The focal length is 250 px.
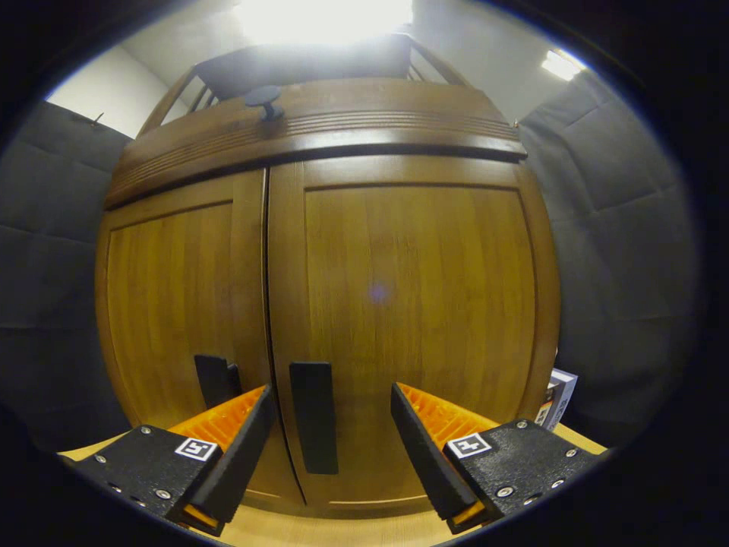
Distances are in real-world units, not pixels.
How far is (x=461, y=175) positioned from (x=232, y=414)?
0.882 feet

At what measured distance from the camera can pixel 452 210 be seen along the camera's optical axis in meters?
0.20

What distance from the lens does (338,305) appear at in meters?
0.19

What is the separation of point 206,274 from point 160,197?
0.430 feet

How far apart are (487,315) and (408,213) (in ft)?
0.39

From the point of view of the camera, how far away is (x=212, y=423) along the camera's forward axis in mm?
77

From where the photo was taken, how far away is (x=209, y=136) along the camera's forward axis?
20.8 cm

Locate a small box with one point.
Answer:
[559, 396]

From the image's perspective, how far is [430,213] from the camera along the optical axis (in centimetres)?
19.7

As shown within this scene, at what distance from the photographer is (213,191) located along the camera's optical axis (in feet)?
0.64

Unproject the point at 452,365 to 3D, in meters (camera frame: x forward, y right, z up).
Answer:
(0.185, 0.077, -0.087)

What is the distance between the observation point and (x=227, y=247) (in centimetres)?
19.1

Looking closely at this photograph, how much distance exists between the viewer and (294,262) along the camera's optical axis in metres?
0.19

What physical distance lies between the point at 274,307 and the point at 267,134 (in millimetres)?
203

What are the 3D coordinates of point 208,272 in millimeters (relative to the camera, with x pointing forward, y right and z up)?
(189, -141, 2)
